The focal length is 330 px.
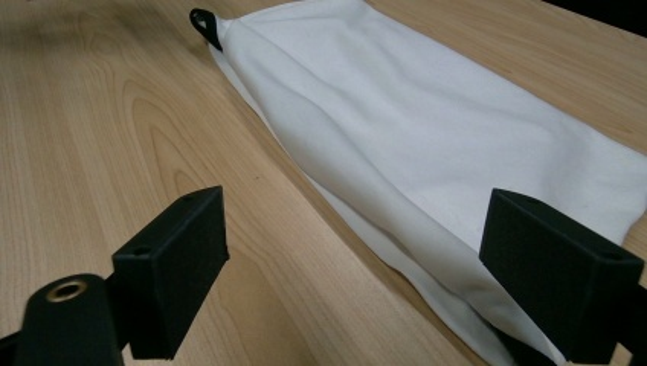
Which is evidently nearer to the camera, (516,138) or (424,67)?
(516,138)

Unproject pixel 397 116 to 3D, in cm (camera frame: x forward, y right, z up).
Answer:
(22.7, 5.1, 4.5)

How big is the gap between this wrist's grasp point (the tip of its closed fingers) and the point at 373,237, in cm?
6.6

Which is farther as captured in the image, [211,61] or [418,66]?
[211,61]

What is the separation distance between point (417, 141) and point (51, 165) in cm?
22.8

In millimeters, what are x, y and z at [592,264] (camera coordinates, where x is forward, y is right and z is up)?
(64, 52, -16)

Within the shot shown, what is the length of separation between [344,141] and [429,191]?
59 millimetres

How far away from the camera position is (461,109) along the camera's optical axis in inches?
8.94

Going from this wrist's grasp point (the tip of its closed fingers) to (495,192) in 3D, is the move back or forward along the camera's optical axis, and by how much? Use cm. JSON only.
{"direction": "back", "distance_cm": 2.0}

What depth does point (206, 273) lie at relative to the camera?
0.084 metres

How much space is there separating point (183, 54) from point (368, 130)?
7.38 inches

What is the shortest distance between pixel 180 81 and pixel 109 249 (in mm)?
152

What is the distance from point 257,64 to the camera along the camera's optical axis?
239 millimetres

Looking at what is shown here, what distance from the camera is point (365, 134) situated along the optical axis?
0.219 metres

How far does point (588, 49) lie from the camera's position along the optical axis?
329 mm

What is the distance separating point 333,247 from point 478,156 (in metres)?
0.112

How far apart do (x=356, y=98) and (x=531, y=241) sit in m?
0.180

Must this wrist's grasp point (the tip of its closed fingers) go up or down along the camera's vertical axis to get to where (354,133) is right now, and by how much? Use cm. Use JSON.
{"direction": "up", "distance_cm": 3.9}

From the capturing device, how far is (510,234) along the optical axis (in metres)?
0.087

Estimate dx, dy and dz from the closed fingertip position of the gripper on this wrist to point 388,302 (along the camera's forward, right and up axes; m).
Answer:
(0.040, 0.021, -0.049)

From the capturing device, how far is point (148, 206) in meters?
0.182

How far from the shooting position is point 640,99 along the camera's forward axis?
27.1cm

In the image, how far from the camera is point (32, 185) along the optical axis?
18.9 cm

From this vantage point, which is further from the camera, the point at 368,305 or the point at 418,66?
the point at 418,66

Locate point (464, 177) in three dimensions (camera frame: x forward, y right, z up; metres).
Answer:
(0.200, 0.086, 0.003)

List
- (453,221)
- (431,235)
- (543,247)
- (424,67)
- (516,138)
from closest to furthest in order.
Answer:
(543,247) → (431,235) → (453,221) → (516,138) → (424,67)

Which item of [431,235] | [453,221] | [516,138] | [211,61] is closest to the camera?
[431,235]
